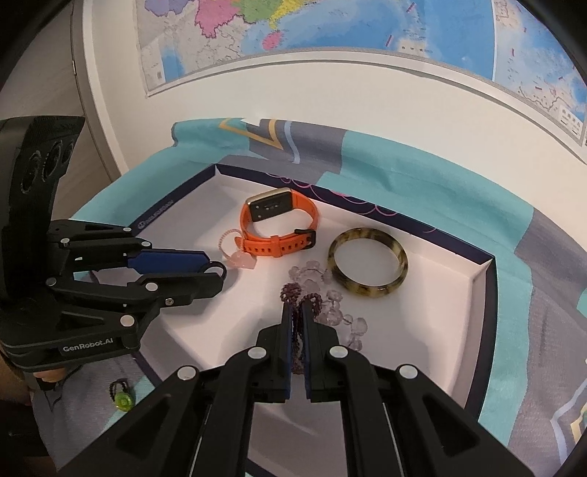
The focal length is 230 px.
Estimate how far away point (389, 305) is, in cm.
14.0
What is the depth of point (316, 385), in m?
0.07
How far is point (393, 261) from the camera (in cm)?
16.4
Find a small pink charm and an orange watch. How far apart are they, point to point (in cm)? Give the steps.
Small pink charm: pixel (239, 259), depth ≈ 16.6 cm
Orange watch: pixel (270, 204), depth ≈ 19.7 cm
Offset in the image plane ≈ 5.2 cm
Depth offset = 19.7 − 16.6 = 3.1 cm
Total distance = √(offset in the image plane² + depth offset²) = √(5.2² + 3.1²) = 6.1 cm
